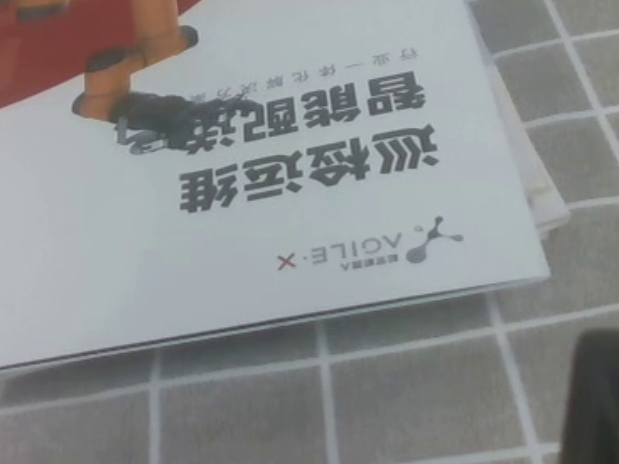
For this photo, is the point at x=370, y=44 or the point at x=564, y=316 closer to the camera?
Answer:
point at x=564, y=316
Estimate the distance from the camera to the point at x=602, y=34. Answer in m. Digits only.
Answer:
0.347
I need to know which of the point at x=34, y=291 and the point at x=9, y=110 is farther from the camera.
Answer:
point at x=9, y=110
